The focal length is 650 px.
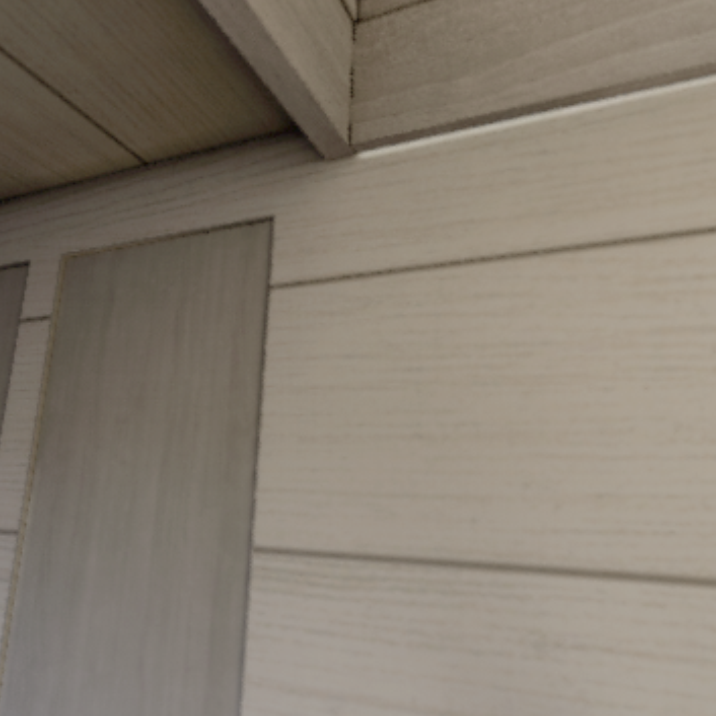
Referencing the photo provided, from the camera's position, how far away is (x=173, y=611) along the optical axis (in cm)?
53

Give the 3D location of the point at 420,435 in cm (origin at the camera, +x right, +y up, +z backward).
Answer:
(4, -6, -48)

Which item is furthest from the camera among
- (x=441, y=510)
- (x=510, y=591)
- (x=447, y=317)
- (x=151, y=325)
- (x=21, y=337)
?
(x=21, y=337)

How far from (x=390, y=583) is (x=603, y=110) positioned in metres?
0.38

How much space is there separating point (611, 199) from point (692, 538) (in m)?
0.23

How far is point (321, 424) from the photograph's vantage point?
20.2 inches

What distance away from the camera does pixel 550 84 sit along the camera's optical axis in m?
0.50

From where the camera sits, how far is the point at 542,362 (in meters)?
0.47

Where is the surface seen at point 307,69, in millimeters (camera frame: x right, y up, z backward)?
(-40, 214, -481)

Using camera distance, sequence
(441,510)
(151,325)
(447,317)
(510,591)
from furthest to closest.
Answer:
1. (151,325)
2. (447,317)
3. (441,510)
4. (510,591)

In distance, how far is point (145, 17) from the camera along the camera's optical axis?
1.52 feet

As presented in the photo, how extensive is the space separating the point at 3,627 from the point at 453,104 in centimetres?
61

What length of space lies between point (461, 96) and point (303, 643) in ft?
1.43

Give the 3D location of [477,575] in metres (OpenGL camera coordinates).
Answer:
(0.08, -0.15, -0.44)

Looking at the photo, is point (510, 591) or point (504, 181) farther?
point (504, 181)

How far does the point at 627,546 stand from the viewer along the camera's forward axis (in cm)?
42

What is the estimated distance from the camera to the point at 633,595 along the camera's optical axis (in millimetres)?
411

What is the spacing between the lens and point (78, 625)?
1.82 feet

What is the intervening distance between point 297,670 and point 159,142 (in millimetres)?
486

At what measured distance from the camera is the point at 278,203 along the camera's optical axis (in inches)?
23.0

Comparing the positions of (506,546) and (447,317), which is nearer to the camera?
(506,546)

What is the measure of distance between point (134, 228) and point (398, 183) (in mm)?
279

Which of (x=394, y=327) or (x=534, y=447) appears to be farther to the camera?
(x=394, y=327)
